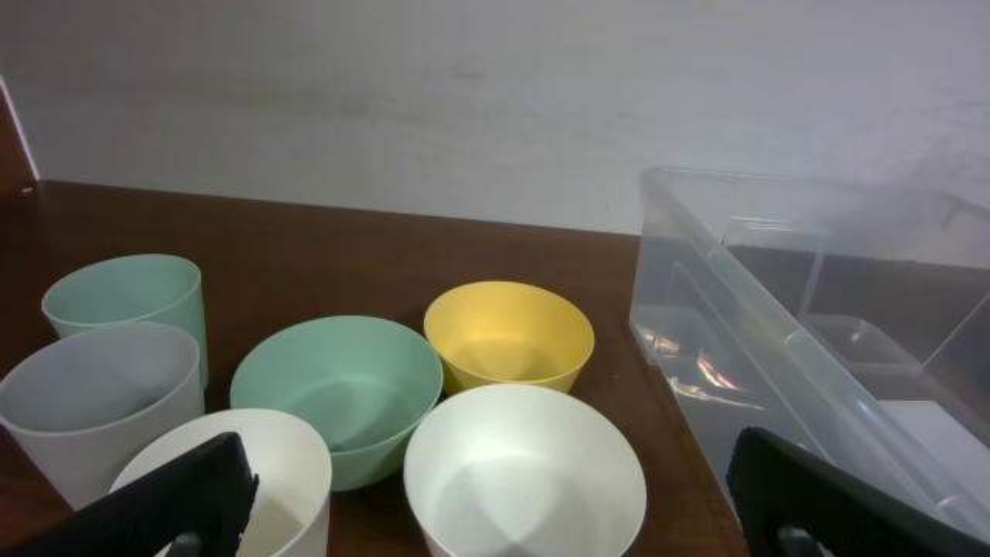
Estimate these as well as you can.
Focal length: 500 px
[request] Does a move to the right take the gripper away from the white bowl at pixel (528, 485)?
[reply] No.
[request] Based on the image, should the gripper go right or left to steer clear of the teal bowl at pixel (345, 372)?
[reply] Right.
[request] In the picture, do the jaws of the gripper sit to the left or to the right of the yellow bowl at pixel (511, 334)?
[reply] Left.
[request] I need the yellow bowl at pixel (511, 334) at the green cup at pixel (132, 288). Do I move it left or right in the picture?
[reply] Left.
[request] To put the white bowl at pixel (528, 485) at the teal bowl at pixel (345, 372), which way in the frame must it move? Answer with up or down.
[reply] Up.
